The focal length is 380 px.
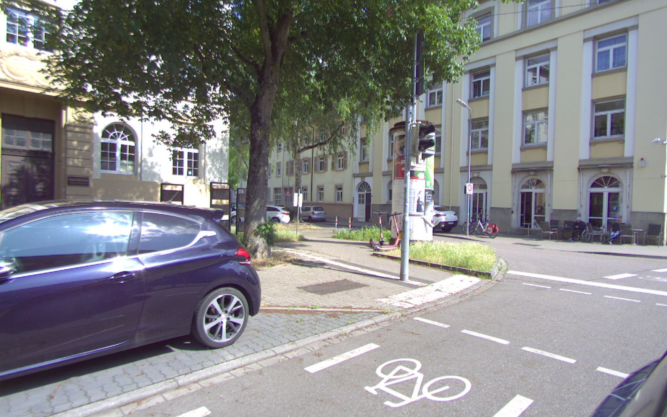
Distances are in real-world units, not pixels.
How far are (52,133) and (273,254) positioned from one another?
518 inches

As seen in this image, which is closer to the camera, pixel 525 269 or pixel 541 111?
pixel 525 269

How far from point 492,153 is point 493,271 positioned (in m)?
18.8

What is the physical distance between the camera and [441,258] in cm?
968

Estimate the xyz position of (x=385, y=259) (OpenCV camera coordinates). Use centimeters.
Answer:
(137, 130, 1012)

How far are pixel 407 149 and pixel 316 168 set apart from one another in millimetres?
33739

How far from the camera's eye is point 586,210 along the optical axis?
21380mm

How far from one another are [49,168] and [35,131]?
5.07 feet

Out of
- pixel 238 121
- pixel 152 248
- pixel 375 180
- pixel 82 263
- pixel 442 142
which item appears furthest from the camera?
pixel 375 180

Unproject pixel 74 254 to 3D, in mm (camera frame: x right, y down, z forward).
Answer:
(-2121, 361, 3008)

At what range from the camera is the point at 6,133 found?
14756 millimetres

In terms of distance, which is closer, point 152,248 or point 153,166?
point 152,248

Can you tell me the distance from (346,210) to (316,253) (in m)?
26.2

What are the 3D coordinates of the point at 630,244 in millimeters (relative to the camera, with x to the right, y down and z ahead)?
(13725, 1614, 18287)

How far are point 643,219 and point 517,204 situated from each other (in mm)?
6090

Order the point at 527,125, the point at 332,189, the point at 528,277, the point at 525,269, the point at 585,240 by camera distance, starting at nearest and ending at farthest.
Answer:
the point at 528,277 → the point at 525,269 → the point at 585,240 → the point at 527,125 → the point at 332,189

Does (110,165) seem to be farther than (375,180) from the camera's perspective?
No

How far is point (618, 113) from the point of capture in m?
23.8

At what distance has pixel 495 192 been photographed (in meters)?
25.1

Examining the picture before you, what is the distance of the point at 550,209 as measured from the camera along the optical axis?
22697 mm

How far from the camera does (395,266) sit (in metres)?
9.19

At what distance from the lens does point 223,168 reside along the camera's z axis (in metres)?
21.0

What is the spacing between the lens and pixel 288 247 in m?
11.5
